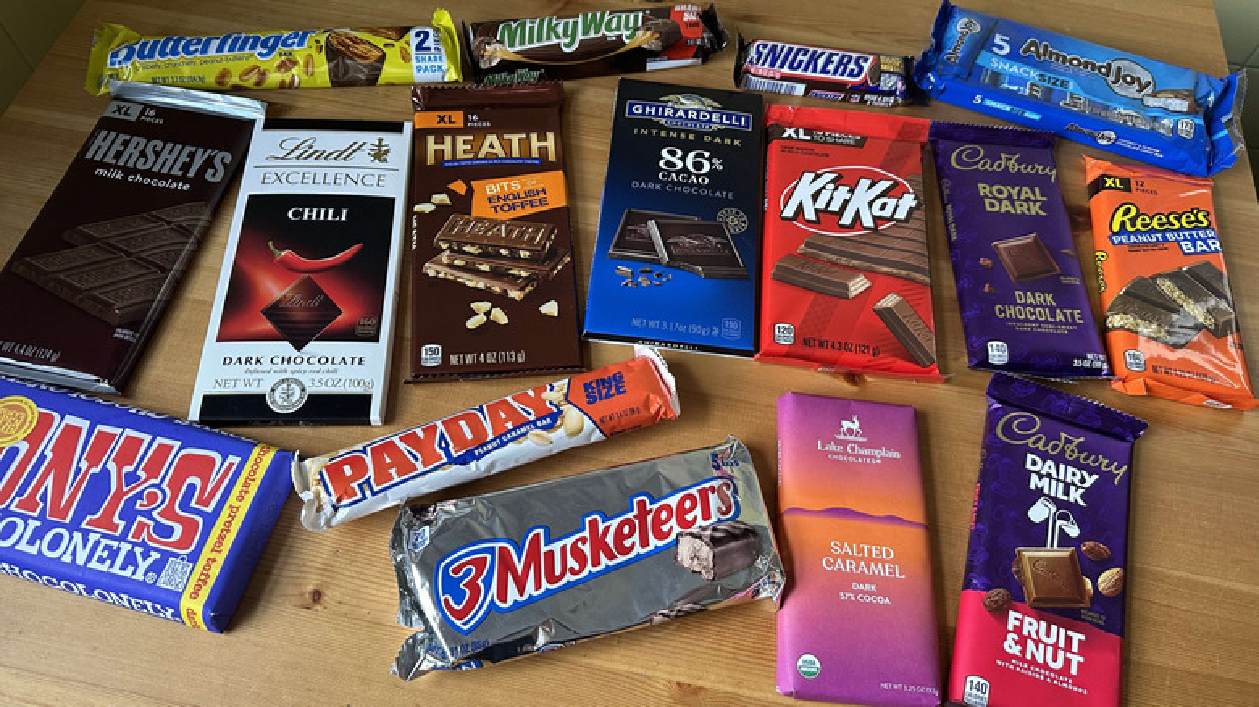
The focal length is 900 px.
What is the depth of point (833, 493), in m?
0.39
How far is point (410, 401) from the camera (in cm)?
42.1
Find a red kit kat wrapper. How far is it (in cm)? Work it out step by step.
Pixel: (848, 244)
Edge pixels: (832, 108), (857, 370)
Apparent span = √((857 - 832)² + (370 - 108)²) = 263 px
Real span ≈ 13.4 cm
Distance from the camera = focal length · real span / apparent span = 900 · 13.4 / 263 = 45.9 cm
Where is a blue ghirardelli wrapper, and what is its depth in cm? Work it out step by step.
Pixel: (680, 221)
Edge pixels: (670, 344), (690, 89)
Apparent span = √((690 - 670)² + (344 - 89)²) = 256 px
Real span ≈ 13.1 cm
Distance from the camera = focal length · real span / apparent span = 900 · 13.1 / 256 = 46.1 cm
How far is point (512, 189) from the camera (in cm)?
46.6
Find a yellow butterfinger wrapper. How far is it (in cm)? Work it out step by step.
Pixel: (278, 58)
Edge pixels: (91, 62), (455, 52)
Apparent span = √((455 - 91)² + (62 - 52)²) = 364 px
Real span ≈ 20.4 cm
Distance from the camera = focal length · real span / apparent span = 900 · 20.4 / 364 = 50.4 cm
